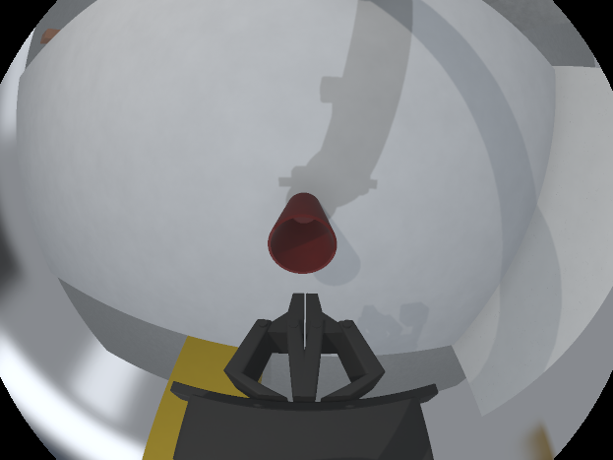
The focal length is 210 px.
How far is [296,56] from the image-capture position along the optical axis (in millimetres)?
206

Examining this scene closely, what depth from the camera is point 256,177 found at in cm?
28.3

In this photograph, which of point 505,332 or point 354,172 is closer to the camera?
point 354,172

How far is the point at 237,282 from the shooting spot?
0.369m

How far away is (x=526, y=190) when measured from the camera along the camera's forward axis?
0.897 ft

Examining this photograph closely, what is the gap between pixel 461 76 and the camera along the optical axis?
198 mm

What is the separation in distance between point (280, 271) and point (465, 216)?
1.150 ft

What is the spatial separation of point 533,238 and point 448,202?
1.047ft

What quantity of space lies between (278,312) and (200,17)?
545mm

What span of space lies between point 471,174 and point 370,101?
0.698ft

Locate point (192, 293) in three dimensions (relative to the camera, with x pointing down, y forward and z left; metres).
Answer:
(0.134, 0.388, 0.242)

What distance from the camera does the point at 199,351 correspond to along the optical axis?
105.2 cm

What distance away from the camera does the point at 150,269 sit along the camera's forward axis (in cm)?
36.4

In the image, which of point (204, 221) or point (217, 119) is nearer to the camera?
point (217, 119)

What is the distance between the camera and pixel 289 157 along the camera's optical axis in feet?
0.885

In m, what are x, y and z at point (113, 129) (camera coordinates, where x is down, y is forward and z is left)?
(-0.179, 0.230, 0.342)

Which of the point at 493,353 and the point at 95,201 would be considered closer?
the point at 95,201
